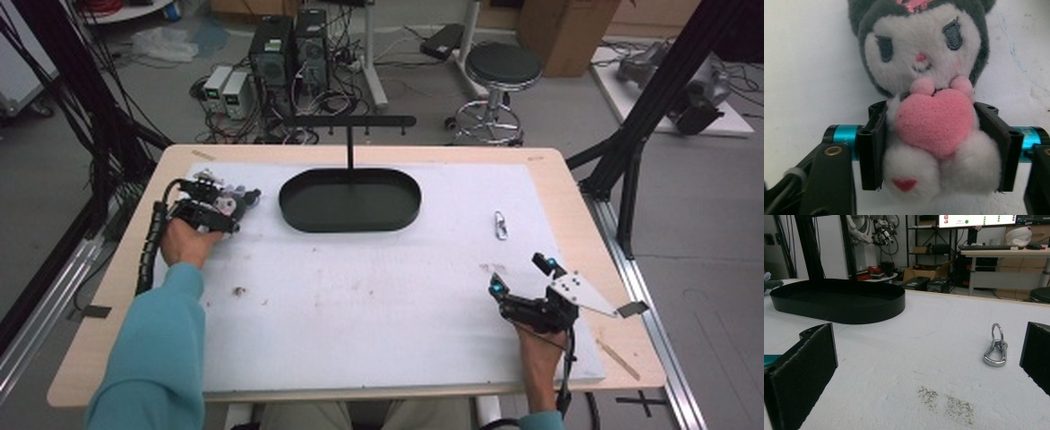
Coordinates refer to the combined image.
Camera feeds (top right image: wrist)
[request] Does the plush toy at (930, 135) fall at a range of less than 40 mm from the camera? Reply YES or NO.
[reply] NO
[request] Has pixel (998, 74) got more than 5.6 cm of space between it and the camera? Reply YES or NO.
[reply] YES
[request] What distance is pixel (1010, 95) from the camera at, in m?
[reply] 0.118 m
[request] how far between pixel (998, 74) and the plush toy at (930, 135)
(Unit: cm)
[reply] 8.6 cm
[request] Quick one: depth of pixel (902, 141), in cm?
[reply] 6.3 cm
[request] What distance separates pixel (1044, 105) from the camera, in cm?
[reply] 11.5 cm
